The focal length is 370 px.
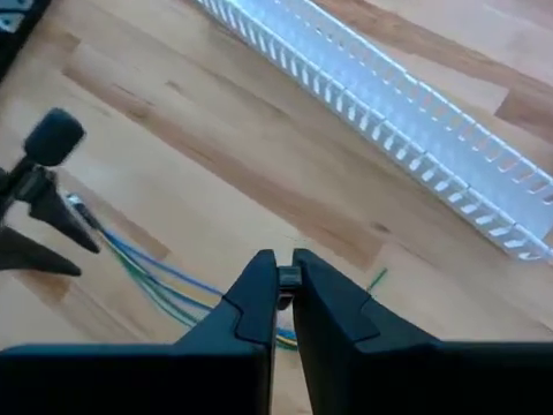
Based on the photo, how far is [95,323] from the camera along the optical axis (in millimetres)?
399

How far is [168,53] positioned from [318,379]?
41.0 centimetres

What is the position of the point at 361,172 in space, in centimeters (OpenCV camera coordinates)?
(8.1, -3.4, 36.4)

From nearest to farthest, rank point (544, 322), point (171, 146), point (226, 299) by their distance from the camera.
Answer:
point (226, 299) < point (544, 322) < point (171, 146)

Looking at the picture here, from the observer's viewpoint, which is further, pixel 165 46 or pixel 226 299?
pixel 165 46

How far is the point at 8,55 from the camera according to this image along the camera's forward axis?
436 mm

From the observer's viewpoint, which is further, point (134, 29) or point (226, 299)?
point (134, 29)

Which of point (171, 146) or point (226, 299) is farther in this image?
point (171, 146)

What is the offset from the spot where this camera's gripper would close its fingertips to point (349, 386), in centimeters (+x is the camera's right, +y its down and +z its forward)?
(0.6, 1.0, -5.0)

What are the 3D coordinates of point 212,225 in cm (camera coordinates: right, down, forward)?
(-6.6, 1.8, 38.5)

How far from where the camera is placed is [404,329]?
0.06m

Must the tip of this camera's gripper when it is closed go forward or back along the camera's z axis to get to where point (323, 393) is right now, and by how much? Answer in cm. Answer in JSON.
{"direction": "back", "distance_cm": 3.5}

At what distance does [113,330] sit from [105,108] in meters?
0.25

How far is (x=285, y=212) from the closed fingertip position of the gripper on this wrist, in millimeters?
264

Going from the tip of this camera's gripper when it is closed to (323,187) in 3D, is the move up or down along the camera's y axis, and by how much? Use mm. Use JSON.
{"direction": "up", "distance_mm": 38}

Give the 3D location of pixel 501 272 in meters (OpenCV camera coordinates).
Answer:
(0.199, 0.058, 0.338)

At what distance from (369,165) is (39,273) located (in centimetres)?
38.3

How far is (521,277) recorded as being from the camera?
0.34 meters

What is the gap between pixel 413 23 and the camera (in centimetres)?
36.8

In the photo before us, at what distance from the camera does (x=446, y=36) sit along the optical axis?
0.36m

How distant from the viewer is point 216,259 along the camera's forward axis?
381 millimetres

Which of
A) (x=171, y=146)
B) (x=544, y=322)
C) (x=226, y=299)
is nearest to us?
(x=226, y=299)

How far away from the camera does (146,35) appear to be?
414mm

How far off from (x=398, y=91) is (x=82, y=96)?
1.136 feet

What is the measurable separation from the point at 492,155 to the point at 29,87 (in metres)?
0.51

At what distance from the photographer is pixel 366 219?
0.36 meters

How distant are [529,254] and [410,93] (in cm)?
16.4
